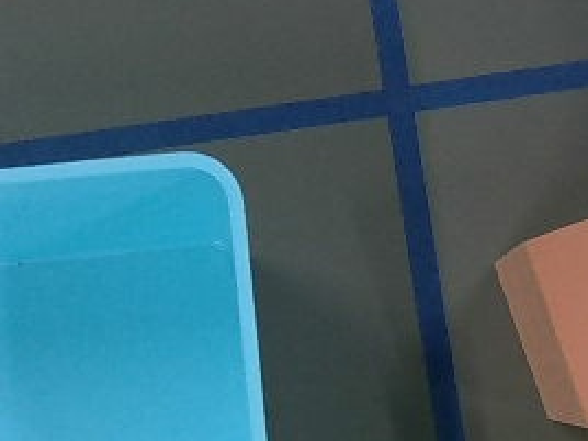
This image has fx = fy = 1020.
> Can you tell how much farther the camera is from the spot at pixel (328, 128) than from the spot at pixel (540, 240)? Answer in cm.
It's 6.4 centimeters farther away.
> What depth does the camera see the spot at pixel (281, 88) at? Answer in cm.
I'd say 37.9 centimeters.
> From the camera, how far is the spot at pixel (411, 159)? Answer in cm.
I'd estimate 37.4 centimeters.
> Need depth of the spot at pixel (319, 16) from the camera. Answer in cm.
It's roughly 38.2 centimeters from the lens.
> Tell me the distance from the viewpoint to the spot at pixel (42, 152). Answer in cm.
The camera is 37.9 centimeters from the spot at pixel (42, 152).
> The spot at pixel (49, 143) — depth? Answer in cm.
I'd say 37.9 centimeters.
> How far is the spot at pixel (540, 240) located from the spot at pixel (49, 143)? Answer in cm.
Roughly 18.1 centimeters in a straight line.
